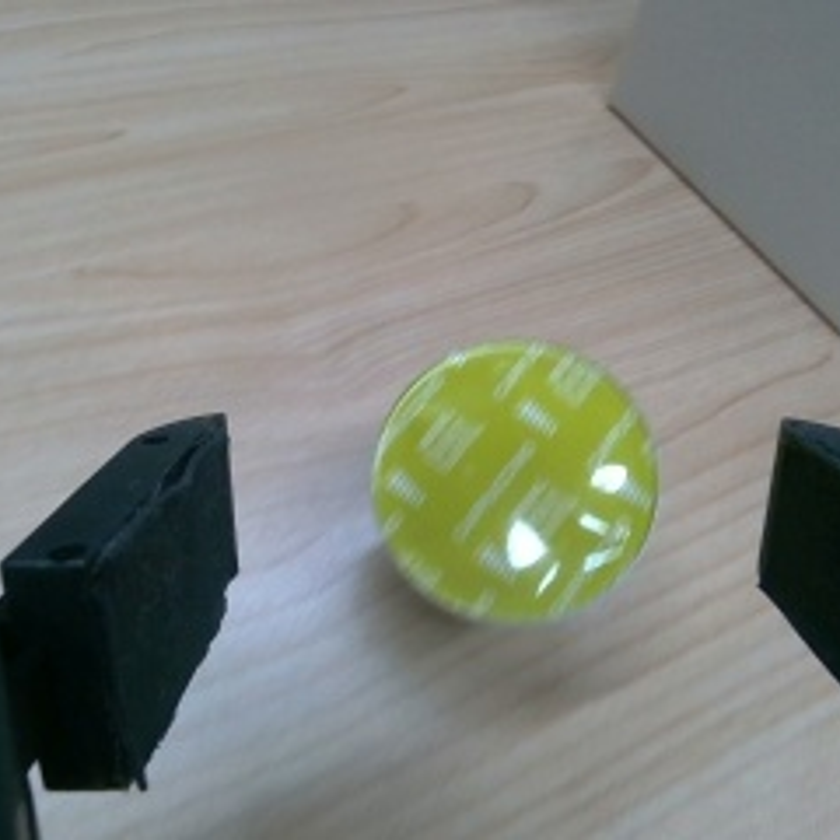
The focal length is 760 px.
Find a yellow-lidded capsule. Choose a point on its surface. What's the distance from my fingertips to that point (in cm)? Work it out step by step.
Where the fingertips would meet: at (488, 471), depth ≈ 11.4 cm
Yellow-lidded capsule: at (516, 477), depth ≈ 13.5 cm
Forward = object depth - fingertip depth = 13.5 - 11.4 = 2.1 cm
Right of the fingertips ≈ 0.7 cm
Down from the fingertips ≈ 0.3 cm
Total distance = √(forward² + right² + down²) = √(2.1² + 0.7² + 0.3²) = 2.2 cm
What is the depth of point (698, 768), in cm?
14.8
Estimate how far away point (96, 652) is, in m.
0.067
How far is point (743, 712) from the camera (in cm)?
15.6
